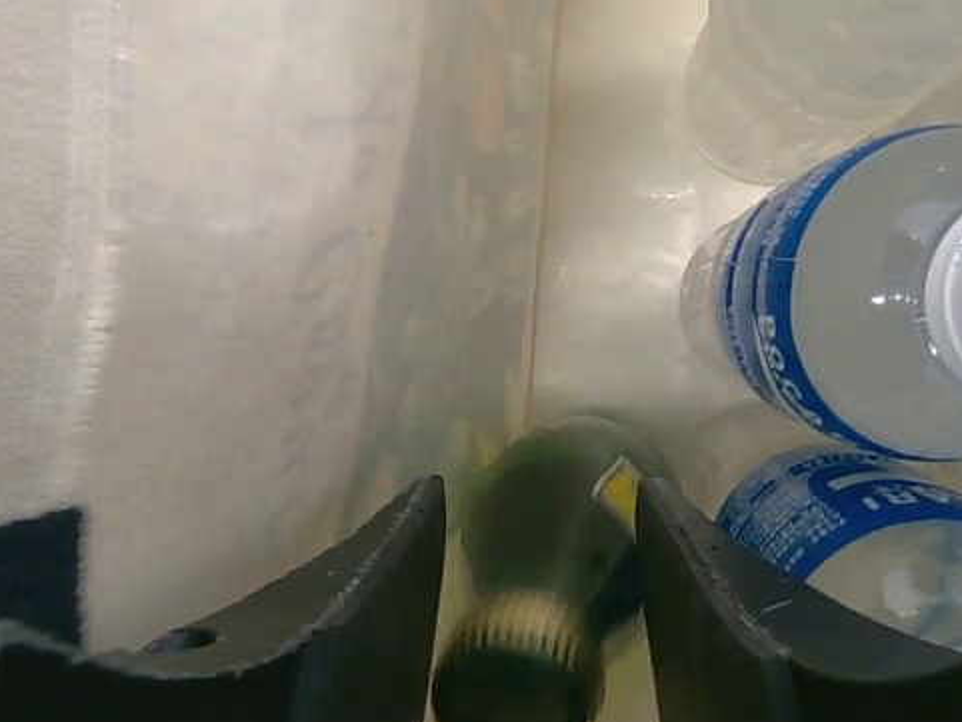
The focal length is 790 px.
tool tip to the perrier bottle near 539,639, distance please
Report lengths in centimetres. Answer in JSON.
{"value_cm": 2.8}

